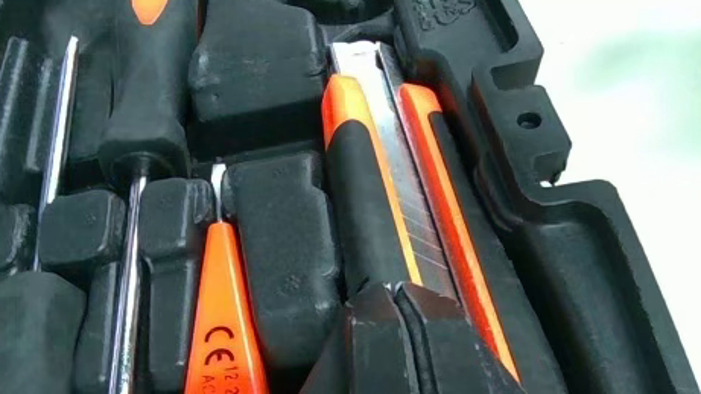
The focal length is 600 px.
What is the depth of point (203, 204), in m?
0.130
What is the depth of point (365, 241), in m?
0.115
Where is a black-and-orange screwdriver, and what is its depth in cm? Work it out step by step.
Pixel: (383, 120)
Edges: (341, 238), (458, 204)
Size in the image = √((458 - 341)² + (238 - 204)²) = 122 px
Physical size ≈ 2.6 cm
Depth = focal length × physical size / size in the image = 600 × 2.6 / 122 = 12.8 cm
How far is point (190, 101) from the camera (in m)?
0.153
